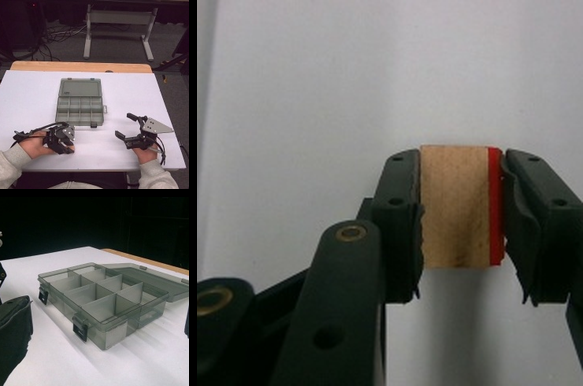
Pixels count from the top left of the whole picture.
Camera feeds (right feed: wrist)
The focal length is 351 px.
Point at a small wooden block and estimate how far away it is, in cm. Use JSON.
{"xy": [456, 208], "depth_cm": 9.5}
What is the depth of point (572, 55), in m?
0.124
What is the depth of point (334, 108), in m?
0.117
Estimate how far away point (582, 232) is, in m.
0.075
